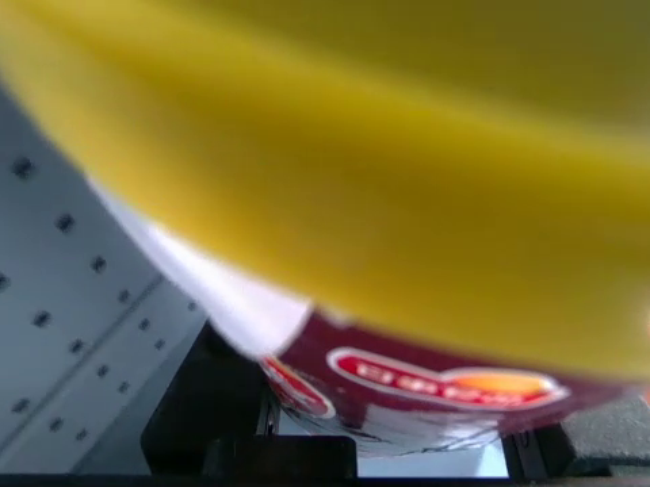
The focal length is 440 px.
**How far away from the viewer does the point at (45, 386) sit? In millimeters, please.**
172 mm

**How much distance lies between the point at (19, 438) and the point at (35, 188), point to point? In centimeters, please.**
10.1 cm

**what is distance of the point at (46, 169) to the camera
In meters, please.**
0.135 m

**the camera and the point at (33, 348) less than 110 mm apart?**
no

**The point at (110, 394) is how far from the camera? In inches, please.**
8.1 in

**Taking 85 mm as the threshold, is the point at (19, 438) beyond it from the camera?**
yes

